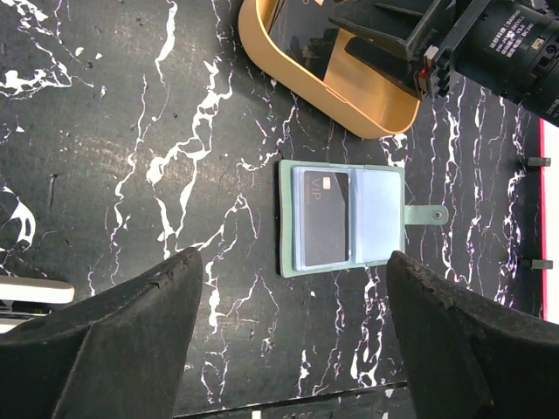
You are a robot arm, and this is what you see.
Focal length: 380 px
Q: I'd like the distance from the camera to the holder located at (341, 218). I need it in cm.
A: Around 36.1 centimeters.
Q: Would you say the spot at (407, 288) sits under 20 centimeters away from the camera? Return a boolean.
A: true
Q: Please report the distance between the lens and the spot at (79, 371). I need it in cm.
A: The depth is 6.8 centimeters.
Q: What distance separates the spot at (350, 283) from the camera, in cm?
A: Around 38.0 centimeters.
